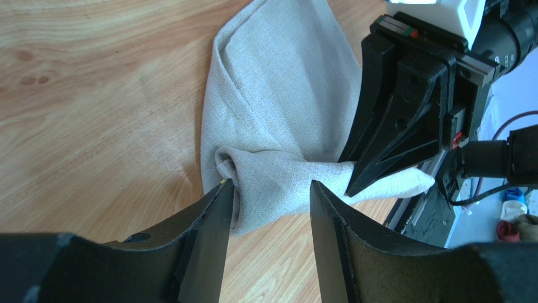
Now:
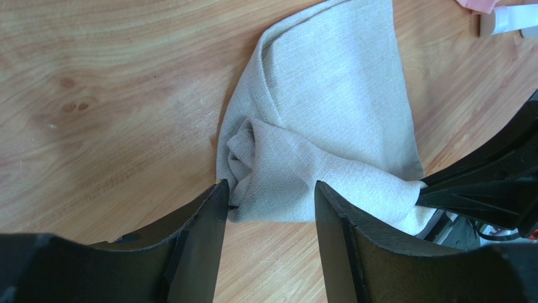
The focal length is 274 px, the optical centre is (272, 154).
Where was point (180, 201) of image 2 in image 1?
[155, 177]
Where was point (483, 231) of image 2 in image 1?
[455, 200]
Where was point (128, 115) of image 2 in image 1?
[92, 89]
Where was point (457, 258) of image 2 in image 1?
on the gripper
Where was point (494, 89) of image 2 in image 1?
hidden
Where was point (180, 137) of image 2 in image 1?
[149, 112]
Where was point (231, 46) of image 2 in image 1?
[189, 25]
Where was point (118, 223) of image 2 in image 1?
[92, 201]
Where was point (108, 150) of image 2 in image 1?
[75, 124]
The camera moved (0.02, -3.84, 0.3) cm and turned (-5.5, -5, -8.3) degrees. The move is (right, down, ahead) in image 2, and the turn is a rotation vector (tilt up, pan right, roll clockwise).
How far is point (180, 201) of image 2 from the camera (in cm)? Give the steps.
Same point in image 1: (155, 177)
Lens distortion: small
Corrected for the turn = (155, 177) rotated by (5.5, 5, 8.3) degrees = (182, 136)
Shift in y = 136 - 201 = -65 px
Pixels from centre = 136 - 154 = -18 px
Depth = (focal length * move down - pixels from centre * move ahead) / shift = (274 * (-3.84) - (-18) * 0.3) / (-65) = (-1052.16 - (-5.4)) / (-65) = -1046.76 / (-65) = 16.1 cm
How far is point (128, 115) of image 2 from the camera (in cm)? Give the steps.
Same point in image 1: (92, 89)
Lens distortion: small
Corrected for the turn = (92, 89) rotated by (5.5, 5, 8.3) degrees = (132, 41)
Shift in y = 41 - 115 = -74 px
Pixels from centre = 41 - 154 = -113 px
Depth = (focal length * move down - pixels from centre * move ahead) / shift = (274 * (-3.84) - (-113) * 0.3) / (-74) = (-1052.16 - (-33.9)) / (-74) = -1018.26 / (-74) = 13.8 cm
